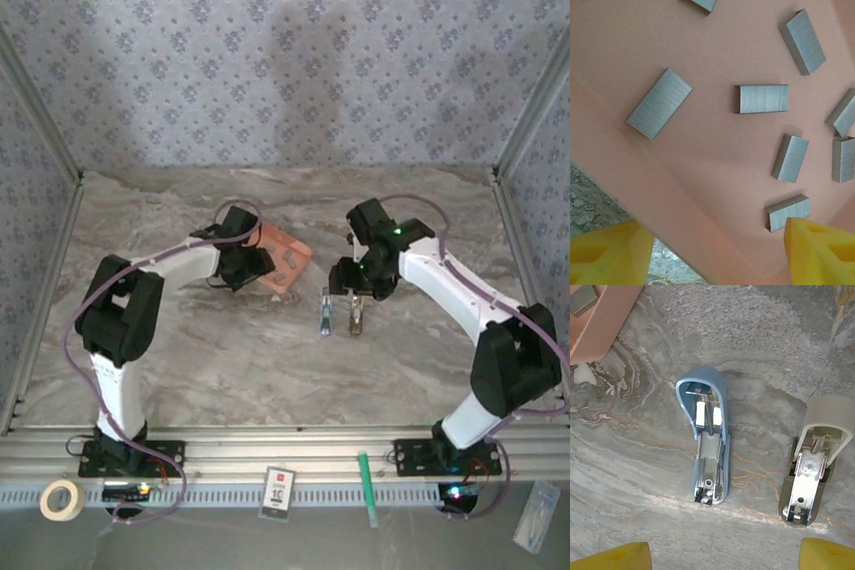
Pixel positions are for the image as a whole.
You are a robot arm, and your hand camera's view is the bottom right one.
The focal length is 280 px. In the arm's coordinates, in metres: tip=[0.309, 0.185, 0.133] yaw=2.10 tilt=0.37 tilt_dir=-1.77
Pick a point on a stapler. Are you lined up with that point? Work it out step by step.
Stapler: pixel (706, 447)
Where the gripper would land: (768, 464)
Gap right in the image ≈ -0.041 m
Gap up in the image ≈ 0.015 m
Image right, in the arm's axes = (cos(yaw), sin(yaw)) = (cos(2.10), sin(2.10)) = (-0.505, 0.863)
Image up, in the arm's axes = (-sin(yaw), cos(yaw)) = (-0.863, -0.505)
Move = gap right × image right + gap up × image up = -0.041 × (-0.505, 0.863) + 0.015 × (-0.863, -0.505) = (0.008, -0.043) m
New position = tip + move = (0.309, 0.185) + (0.008, -0.043) = (0.317, 0.142) m
Length of the move = √(0.008² + (-0.043)²) = 0.044 m
Lined up (within 0.02 m)? 0.044 ≥ 0.02, so no
